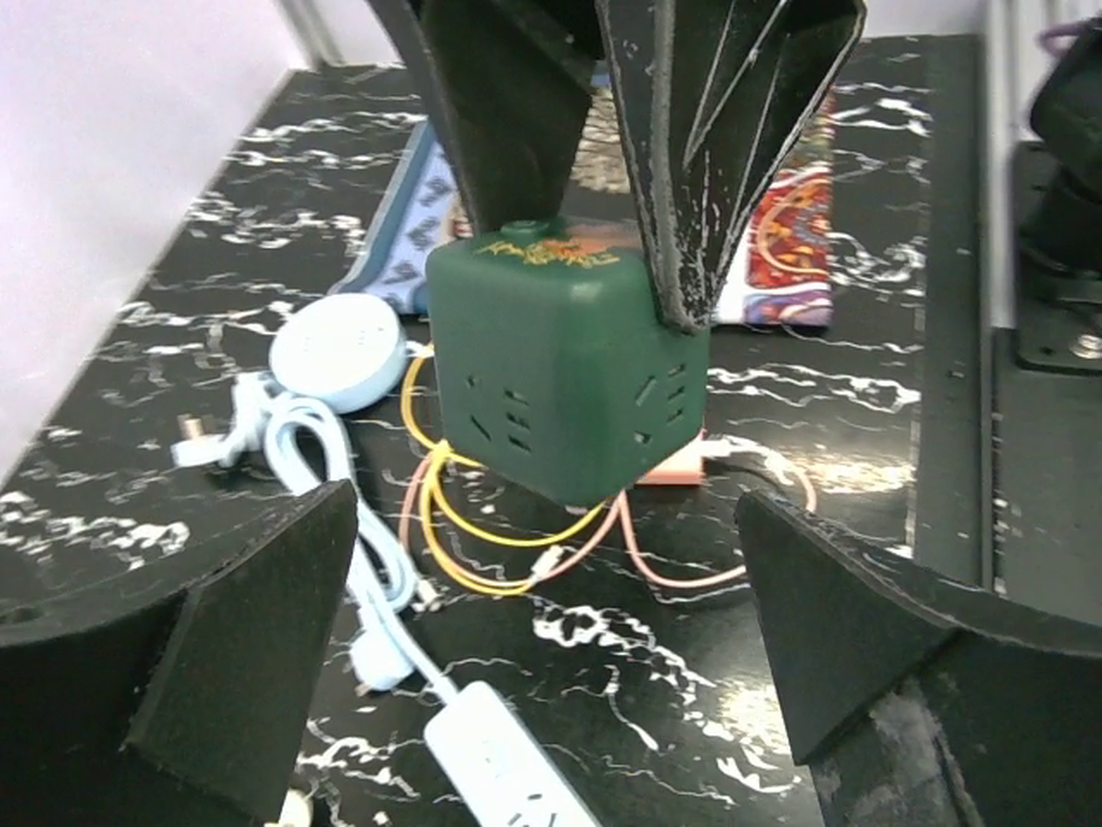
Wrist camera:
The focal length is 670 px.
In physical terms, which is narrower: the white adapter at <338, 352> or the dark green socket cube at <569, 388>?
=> The dark green socket cube
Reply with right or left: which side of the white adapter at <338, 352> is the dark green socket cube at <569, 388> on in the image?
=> Right
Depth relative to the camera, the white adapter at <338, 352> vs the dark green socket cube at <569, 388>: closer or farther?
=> Farther
